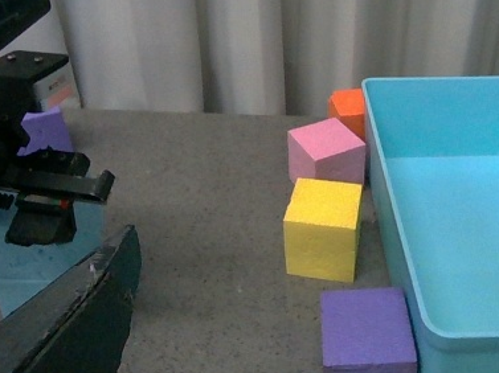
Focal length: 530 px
Give the depth of the pink cube at <323, 151> relative to the camera. Measure in centimeters. Format: JSON
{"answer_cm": 51.1}
How far should the end effector advance along its axis to be level with the purple cube at <368, 339> in centimeters? Format: JSON
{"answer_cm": 14.4}
Which way to the purple cube at <368, 339> from the tool tip, left or right? Format: JSON
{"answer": "right"}
Tell me the up/down offset of the purple cube at <368, 339> relative to the end effector's line of sight in the wrist image. Measure in centimeters. Format: JSON Use signs: + is up.
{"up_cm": -21.8}
